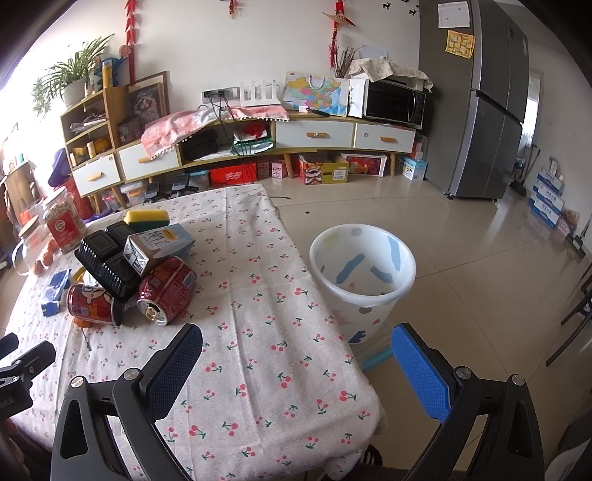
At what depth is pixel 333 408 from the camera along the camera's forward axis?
0.189 metres

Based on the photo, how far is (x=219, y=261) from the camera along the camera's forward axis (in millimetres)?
341

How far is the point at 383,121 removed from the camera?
3.839ft

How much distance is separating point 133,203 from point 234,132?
777 mm

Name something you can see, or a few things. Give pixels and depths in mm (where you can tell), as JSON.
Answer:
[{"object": "white trash bin", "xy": [360, 276], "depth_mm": 515}, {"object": "red drink can", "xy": [166, 293], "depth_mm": 245}, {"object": "fridge", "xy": [496, 122]}]

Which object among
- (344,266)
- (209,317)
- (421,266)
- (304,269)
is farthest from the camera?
(421,266)

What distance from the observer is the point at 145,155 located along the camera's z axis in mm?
951

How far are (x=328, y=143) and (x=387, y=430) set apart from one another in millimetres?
1358

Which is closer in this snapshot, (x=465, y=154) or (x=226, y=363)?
(x=226, y=363)

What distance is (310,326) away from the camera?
10.47 inches

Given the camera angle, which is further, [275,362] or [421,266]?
[421,266]

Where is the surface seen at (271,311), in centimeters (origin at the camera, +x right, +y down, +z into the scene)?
(-3.3, 6.3, 27.8)

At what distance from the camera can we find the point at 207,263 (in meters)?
0.337

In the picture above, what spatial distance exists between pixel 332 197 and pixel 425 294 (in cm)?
70.3

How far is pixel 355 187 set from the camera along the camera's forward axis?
1286 mm

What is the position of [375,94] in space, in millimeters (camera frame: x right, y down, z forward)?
(450, -956, 1004)

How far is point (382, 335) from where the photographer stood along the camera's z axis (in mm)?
458

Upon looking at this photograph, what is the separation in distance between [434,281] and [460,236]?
45.8 centimetres
